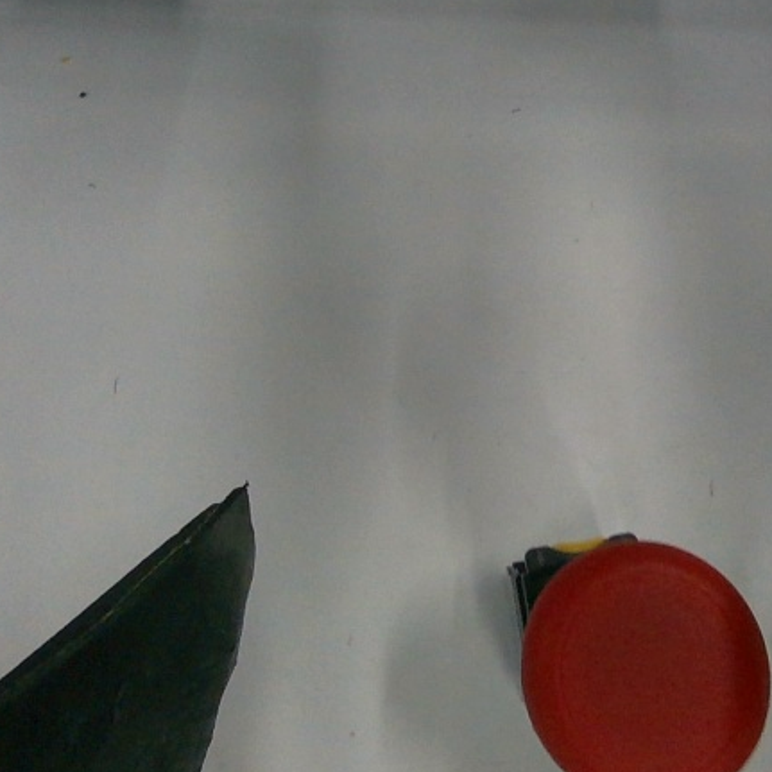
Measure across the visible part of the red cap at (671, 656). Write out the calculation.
True span ~ 3.7 cm
Opposite edges: (522, 674), (766, 646)
Apparent span = sqrt((766 - 522)**2 + (674 - 646)**2) = 246 px
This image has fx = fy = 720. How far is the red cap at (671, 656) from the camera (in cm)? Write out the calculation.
Depth = focal length * true span / apparent span = 720 * 3.7 / 246 = 10.8 cm
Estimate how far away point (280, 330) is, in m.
0.199
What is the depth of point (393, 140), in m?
0.218
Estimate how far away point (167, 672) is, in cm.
8.1
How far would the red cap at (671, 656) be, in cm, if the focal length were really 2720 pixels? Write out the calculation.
Depth = focal length * true span / apparent span = 2720 * 3.7 / 246 = 40.9 cm
